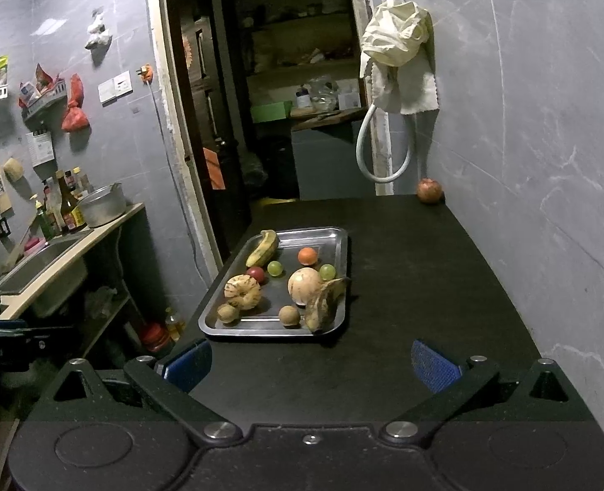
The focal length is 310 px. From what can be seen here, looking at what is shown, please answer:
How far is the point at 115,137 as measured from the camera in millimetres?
1077

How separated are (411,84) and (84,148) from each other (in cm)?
132.2

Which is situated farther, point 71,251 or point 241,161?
point 241,161

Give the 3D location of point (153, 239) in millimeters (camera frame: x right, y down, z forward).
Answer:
(-659, -35, 1272)

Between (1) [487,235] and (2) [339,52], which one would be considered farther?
(2) [339,52]

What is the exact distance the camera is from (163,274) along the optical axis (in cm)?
134.6

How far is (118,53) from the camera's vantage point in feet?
2.984

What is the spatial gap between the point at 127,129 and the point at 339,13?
5.679ft

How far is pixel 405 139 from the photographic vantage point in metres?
0.959

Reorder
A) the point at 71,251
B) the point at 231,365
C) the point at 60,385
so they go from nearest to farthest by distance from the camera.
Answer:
the point at 60,385 → the point at 231,365 → the point at 71,251

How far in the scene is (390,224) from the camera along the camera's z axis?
0.655 metres

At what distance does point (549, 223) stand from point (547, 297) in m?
0.089

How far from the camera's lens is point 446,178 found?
68.6cm

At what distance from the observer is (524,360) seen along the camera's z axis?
279mm

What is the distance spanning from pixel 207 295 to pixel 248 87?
2.121 metres

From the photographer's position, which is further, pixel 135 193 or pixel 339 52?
pixel 339 52

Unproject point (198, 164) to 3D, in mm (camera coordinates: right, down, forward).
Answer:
(-423, -335, 1201)

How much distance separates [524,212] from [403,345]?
9.55 inches

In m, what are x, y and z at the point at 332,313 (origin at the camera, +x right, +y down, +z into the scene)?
(0.040, 0.088, 0.395)

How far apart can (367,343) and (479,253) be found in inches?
11.65

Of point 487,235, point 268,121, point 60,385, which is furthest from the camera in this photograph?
point 268,121

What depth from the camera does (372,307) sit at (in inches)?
16.64

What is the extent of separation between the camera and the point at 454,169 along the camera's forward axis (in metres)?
0.622
